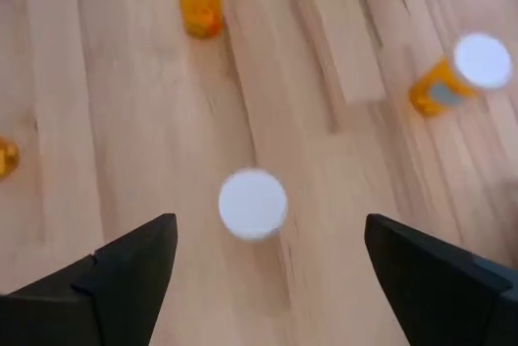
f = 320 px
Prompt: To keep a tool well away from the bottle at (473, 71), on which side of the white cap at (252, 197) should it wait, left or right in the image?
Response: Left.

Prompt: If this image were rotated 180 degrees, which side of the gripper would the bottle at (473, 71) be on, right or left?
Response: Left.

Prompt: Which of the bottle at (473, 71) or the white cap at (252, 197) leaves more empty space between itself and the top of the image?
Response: The white cap.

